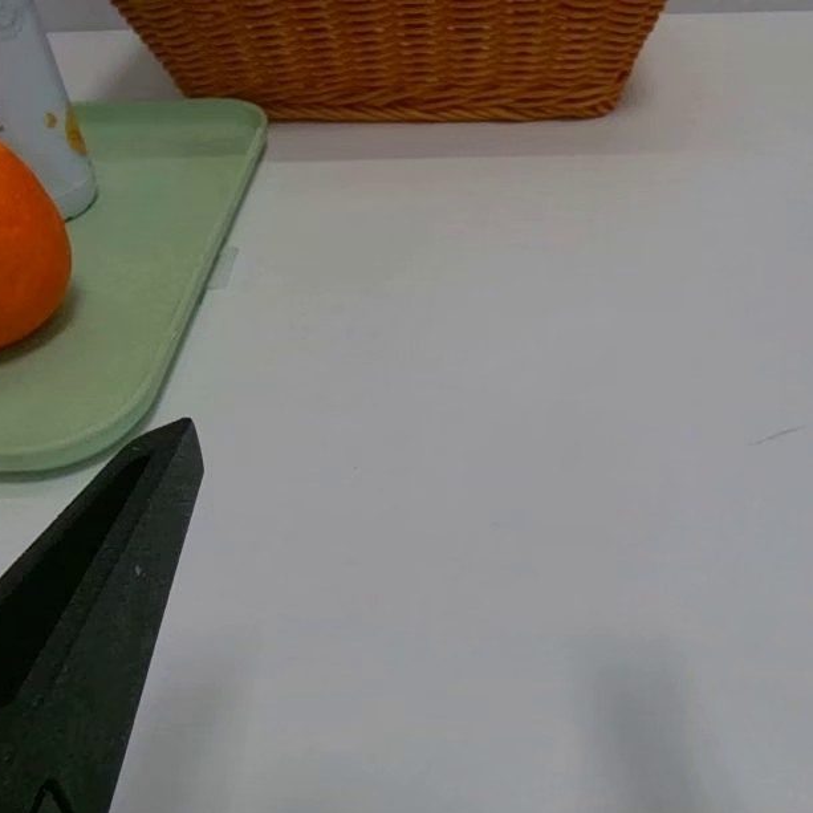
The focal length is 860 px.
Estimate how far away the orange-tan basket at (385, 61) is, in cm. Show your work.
True size ≈ 23.0 cm
Opposite edges: (161, 60), (634, 60)
Apparent size = 634 − 161 = 473 px
Distance from the camera = focal length × true size / apparent size = 860 × 23.0 / 473 = 41.8 cm
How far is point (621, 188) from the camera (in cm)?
38.2
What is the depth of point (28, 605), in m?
0.085
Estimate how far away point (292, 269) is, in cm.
34.4
